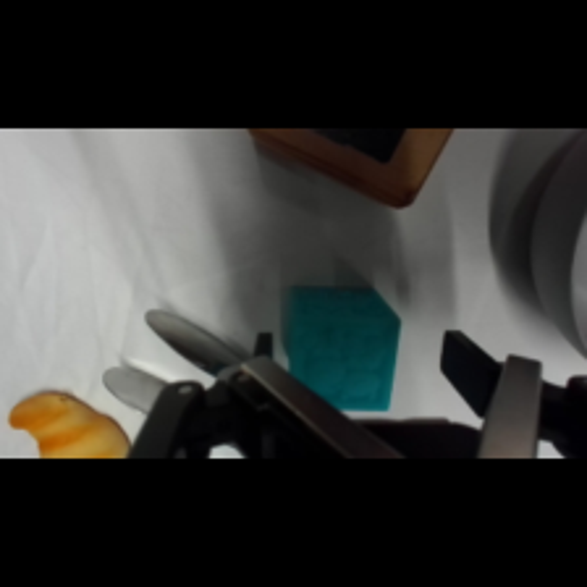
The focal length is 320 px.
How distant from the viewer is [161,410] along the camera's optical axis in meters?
0.091

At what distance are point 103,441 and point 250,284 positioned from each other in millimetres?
157

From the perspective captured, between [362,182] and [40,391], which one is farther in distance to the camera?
[40,391]

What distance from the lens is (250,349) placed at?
219 millimetres

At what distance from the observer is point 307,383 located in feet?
0.563

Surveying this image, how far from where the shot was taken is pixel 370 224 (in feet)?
0.639

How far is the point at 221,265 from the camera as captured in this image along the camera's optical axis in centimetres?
20.2

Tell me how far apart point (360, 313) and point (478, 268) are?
9.4 centimetres

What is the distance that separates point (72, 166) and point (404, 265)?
8.21 inches

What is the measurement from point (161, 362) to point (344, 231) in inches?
6.05

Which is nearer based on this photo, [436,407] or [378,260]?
[378,260]

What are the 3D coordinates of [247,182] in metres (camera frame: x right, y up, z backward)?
(-0.028, 0.068, -0.187)

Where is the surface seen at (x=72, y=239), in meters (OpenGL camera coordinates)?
(-0.138, 0.036, -0.197)

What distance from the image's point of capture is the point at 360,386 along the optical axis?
172 mm

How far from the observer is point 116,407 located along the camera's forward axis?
0.233m

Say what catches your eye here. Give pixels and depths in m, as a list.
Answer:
- grey bowl (543, 237): 0.162 m
- blue cube (341, 347): 0.166 m
- brown block (355, 161): 0.150 m

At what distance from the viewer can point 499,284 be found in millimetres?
206
